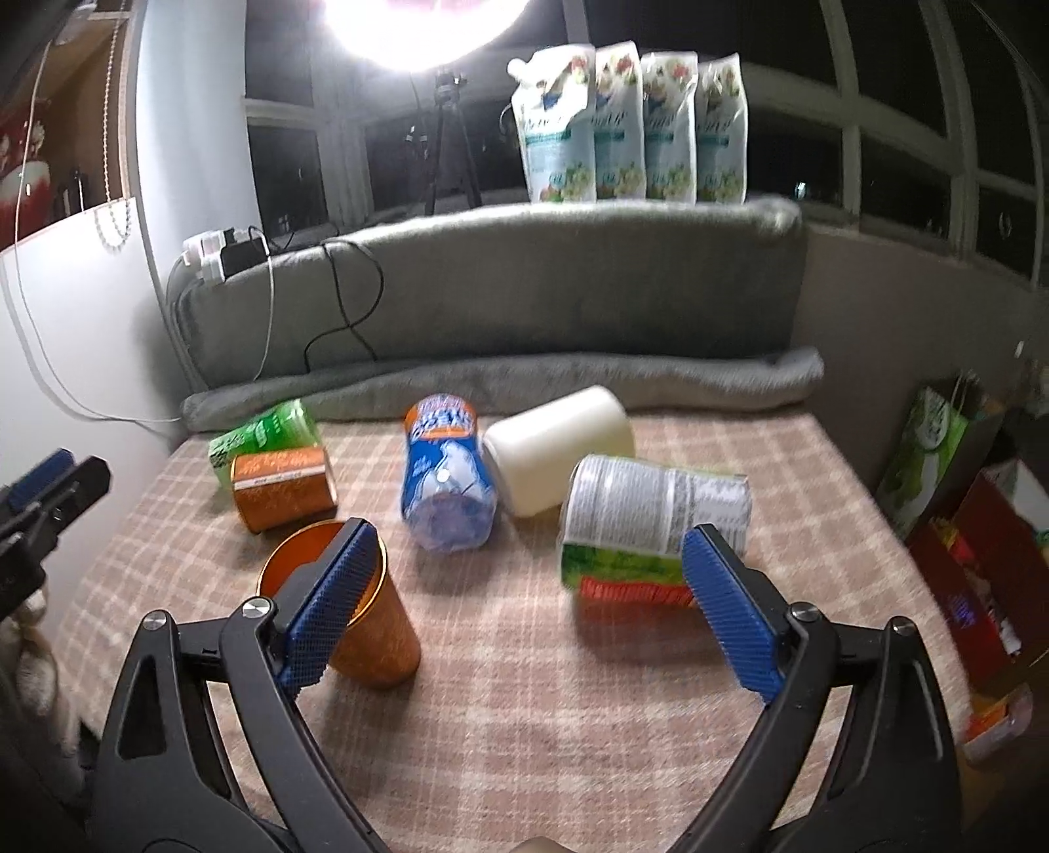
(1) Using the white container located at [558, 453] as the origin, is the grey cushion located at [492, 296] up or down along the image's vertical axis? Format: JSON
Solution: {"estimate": "up"}
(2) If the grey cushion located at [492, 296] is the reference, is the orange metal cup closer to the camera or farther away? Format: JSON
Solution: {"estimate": "closer"}
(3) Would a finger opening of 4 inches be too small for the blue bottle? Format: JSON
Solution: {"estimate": false}
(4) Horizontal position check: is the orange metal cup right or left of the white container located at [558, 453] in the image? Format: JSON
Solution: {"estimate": "left"}
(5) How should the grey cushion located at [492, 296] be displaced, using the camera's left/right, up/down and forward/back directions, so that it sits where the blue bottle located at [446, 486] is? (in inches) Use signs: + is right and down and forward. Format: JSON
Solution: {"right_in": -1, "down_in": 6, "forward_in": -6}
